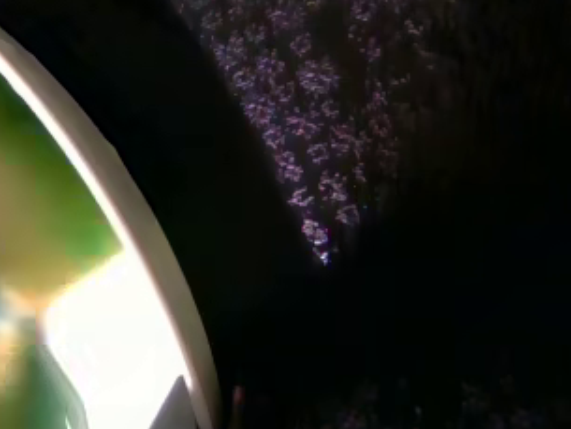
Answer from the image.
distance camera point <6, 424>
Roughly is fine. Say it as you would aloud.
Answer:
one hundred nineteen millimetres
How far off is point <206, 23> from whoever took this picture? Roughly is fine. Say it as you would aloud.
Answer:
ninety-one millimetres
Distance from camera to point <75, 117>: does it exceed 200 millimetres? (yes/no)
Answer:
no
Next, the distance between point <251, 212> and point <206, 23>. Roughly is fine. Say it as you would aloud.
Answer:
thirty millimetres
